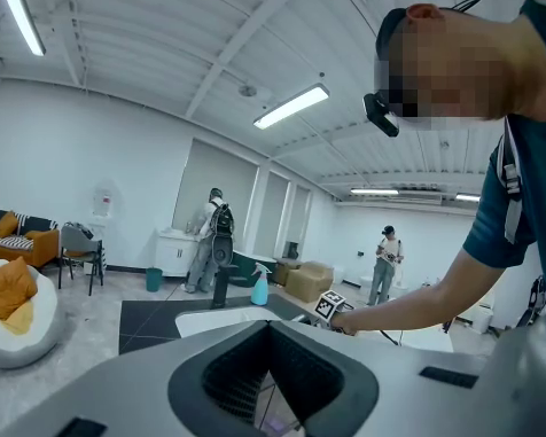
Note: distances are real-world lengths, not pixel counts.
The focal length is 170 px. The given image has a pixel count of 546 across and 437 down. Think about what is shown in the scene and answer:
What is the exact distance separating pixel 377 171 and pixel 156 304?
4.381 metres

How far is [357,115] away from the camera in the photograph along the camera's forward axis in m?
2.131

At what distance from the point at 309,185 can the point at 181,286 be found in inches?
158.96

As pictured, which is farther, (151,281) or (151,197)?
(151,197)

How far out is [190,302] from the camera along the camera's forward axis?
670 millimetres

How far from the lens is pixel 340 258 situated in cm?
512.6

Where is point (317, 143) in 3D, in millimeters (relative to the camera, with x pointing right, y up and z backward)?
(766, 1310, -2886)

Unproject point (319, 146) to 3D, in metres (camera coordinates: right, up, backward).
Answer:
(0.821, 1.294, -2.940)

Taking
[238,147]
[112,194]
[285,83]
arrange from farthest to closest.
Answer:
[238,147], [112,194], [285,83]

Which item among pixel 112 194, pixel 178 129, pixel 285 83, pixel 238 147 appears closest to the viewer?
pixel 285 83

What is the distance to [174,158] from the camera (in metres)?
2.763

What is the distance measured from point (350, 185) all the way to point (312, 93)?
11.788 feet

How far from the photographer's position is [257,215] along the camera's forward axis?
3903 mm

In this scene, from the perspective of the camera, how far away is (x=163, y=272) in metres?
2.262

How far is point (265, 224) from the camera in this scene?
13.803ft

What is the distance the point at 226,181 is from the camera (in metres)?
3.496

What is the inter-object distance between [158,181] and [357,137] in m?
3.238

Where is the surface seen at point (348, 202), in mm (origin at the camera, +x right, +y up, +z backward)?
(2297, 517, -5079)

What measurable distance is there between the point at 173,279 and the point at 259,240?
2.129 metres

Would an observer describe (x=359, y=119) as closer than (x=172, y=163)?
Yes

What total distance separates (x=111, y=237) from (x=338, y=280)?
17.825 ft

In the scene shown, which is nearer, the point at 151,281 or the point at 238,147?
the point at 151,281

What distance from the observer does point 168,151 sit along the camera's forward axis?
267.5cm
